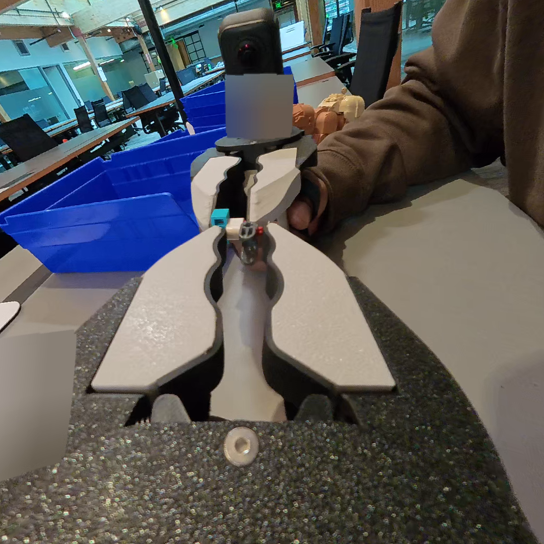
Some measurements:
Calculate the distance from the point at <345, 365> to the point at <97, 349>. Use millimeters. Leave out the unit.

60

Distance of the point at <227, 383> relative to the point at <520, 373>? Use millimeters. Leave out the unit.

175

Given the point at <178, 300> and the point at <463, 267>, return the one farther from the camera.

point at <463, 267>

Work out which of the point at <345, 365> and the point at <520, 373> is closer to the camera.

point at <345, 365>

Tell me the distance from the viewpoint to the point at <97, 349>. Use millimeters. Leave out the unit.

69

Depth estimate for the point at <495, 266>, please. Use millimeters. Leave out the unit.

243

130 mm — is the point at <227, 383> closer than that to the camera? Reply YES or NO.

NO

